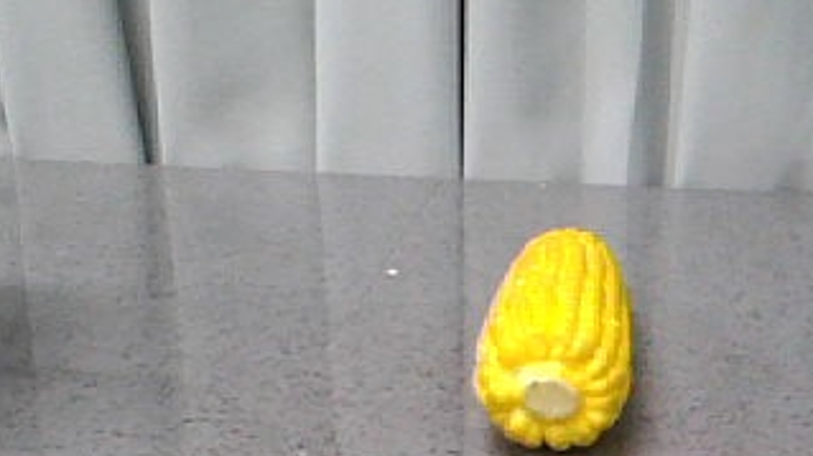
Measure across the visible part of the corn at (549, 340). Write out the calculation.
Actual span ≈ 5.0 cm
Opposite edges: (477, 340), (630, 340)
Span in pixels = 630 - 477 = 153 px
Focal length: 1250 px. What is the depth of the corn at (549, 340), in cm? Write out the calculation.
Depth = focal length · actual span / span in pixels = 1250 · 5.0 / 153 = 40.8 cm
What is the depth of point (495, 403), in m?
0.392
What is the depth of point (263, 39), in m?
0.758
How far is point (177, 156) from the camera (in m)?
0.784
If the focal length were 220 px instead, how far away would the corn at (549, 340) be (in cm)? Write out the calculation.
Depth = focal length · actual span / span in pixels = 220 · 5.0 / 153 = 7.2 cm
